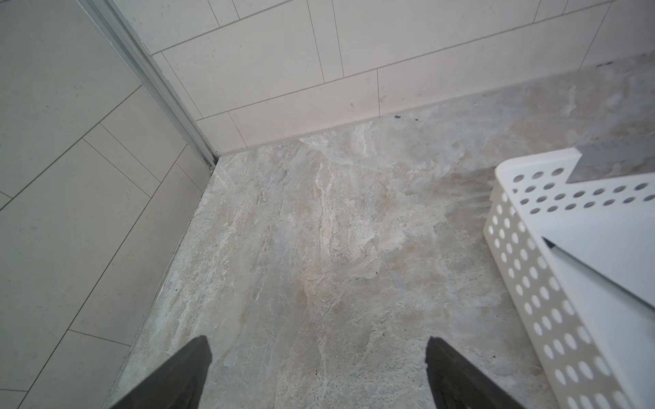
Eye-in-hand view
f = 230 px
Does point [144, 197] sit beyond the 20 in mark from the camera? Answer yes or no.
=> no
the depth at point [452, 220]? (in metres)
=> 0.268 m
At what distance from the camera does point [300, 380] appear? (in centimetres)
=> 21.8 cm
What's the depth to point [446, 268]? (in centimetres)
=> 23.8 cm
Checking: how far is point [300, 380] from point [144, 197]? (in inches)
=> 14.1 in
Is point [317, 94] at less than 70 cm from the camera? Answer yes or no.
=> yes
